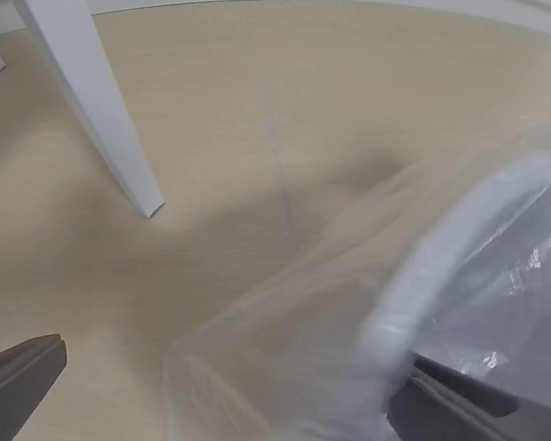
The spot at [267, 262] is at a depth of 0.318 m.
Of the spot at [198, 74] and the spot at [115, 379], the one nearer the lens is the spot at [115, 379].
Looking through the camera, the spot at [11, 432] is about 0.055 m away.
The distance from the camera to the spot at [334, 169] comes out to 0.367 m.
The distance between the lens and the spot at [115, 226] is 0.301 m.
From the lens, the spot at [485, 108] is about 0.451 m away.
